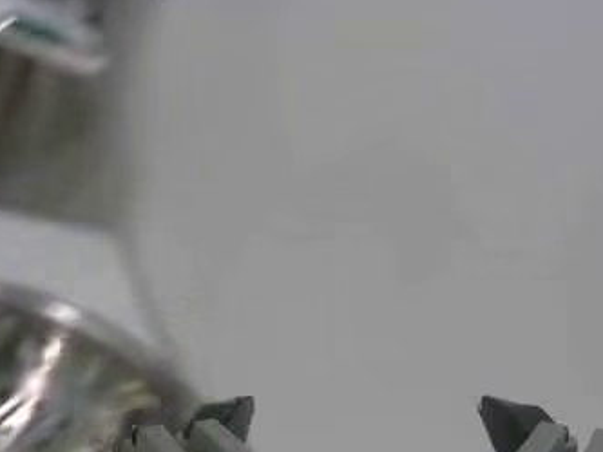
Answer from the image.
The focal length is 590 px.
- What's the straight distance from point (49,149) over to point (178,183), in mm? Answer in JSON.
- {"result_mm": 611}
- What's the straight distance from point (326,237) over to point (248,306), in mm? Answer in JSON.
- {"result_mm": 139}
- What's the straight distance from point (174,69) over to point (516,94), in mm? Answer in JSON.
- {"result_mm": 632}
- Give me the depth of point (174,69). Measure in mm. Answer in JSON.
- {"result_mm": 964}
- Work out whether point (49,149) or point (178,183) is the more distant one. Answer in JSON.
- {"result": "point (49,149)"}
- What's the depth to point (248,306), in mm? Answer in JSON.
- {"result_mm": 680}
- From the camera, how far is point (326,237), in mm? Answer in JSON.
- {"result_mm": 607}
